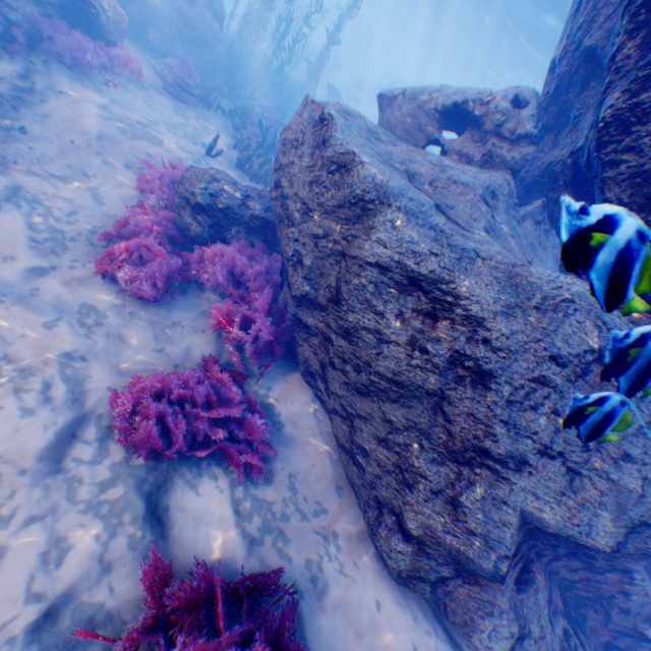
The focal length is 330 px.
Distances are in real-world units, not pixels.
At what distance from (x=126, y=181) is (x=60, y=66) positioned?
4.13m

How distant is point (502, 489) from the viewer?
11.5ft

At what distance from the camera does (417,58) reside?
57938mm

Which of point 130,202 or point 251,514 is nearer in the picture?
point 251,514

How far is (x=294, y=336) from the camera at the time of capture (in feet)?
17.9

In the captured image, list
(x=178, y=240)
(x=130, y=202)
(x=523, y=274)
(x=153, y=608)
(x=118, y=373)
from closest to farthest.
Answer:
(x=153, y=608) < (x=523, y=274) < (x=118, y=373) < (x=178, y=240) < (x=130, y=202)

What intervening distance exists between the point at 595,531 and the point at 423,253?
11.6 ft

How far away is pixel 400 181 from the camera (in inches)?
167

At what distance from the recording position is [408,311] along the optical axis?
378 cm

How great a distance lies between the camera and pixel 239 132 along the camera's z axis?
11852 mm

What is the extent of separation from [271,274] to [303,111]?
288 cm

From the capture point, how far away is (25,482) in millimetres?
3045

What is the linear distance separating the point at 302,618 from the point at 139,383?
114 inches

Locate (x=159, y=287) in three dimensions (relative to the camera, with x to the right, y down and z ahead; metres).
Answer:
(-2.61, -0.60, 5.10)

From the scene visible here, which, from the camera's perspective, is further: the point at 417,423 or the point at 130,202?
the point at 130,202

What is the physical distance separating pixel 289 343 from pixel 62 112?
290 inches

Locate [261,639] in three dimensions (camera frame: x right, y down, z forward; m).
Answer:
(-0.46, 2.27, 2.36)

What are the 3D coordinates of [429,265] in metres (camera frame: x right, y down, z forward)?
(1.20, -0.69, 3.75)

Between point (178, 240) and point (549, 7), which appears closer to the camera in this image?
point (178, 240)

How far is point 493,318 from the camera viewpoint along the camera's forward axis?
3.40 m

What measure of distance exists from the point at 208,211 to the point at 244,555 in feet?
17.4

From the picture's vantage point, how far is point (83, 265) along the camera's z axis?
5.04 metres

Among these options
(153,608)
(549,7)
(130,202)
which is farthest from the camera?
(549,7)
